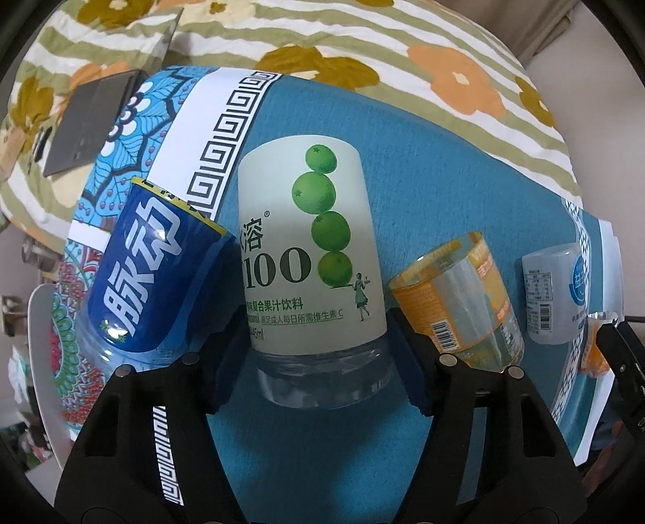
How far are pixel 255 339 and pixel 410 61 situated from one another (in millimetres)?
619

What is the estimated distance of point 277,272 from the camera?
86mm

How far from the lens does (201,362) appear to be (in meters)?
0.071

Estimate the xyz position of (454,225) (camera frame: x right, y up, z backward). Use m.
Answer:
(0.098, 0.016, -0.164)

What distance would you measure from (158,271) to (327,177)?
7.4cm

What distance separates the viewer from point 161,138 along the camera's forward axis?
5.68 inches

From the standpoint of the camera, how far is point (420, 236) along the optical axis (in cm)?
15.8

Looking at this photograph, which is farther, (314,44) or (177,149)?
(314,44)

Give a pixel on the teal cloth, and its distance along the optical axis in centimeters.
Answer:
(423,169), 16.8 centimeters

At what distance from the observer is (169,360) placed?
3.44 inches

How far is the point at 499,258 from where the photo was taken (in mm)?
166

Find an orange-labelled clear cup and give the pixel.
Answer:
[455,298]

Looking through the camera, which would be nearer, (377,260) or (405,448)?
(377,260)

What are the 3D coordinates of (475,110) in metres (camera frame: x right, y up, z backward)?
(0.358, 0.317, -0.431)

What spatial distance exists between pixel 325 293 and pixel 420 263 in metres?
0.087

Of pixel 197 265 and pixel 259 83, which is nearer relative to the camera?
pixel 197 265

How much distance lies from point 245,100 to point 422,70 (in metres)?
0.495

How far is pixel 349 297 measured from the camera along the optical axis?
8.7 cm

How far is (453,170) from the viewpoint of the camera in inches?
6.78

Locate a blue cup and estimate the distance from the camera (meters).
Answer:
[148, 270], 0.078 meters
